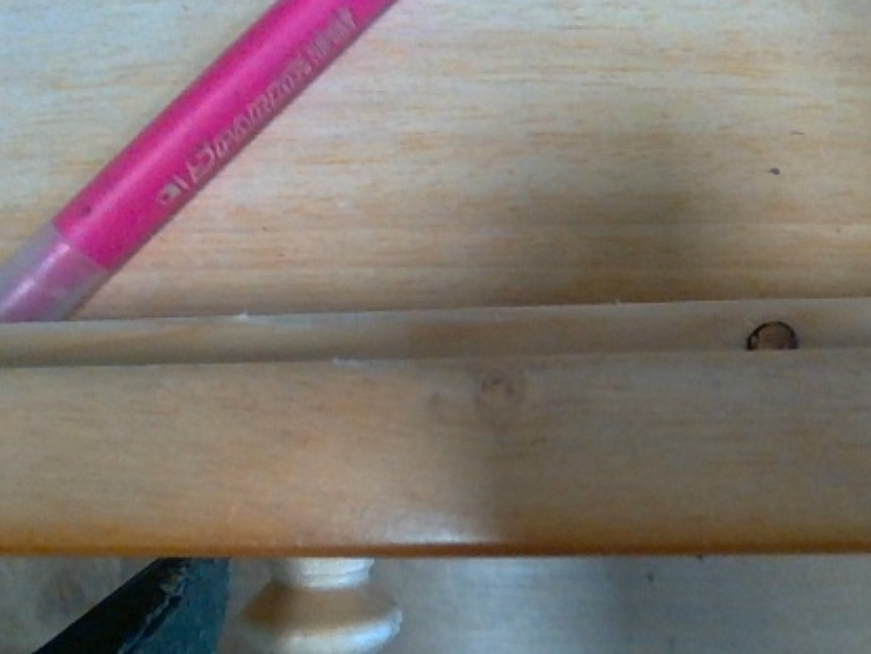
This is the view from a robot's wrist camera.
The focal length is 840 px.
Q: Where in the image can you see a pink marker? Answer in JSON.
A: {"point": [211, 110]}
